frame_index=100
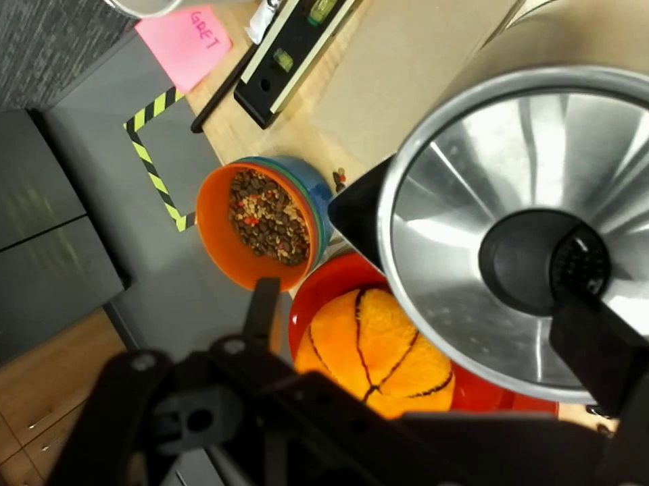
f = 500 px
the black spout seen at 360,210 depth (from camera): 20cm
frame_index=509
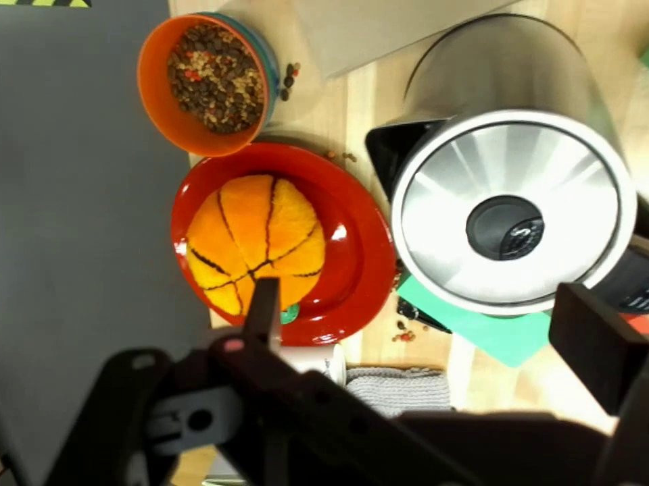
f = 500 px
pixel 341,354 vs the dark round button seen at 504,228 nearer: the dark round button seen at 504,228
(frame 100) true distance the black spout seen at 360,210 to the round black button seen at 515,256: 7cm
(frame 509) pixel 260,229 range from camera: 46cm
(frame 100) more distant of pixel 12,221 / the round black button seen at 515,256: pixel 12,221
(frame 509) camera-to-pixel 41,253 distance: 214cm
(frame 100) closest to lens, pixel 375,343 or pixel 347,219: pixel 347,219
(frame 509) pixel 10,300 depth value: 234cm
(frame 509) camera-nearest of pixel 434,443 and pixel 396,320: pixel 434,443
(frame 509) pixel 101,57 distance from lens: 162cm
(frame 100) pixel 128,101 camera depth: 191cm
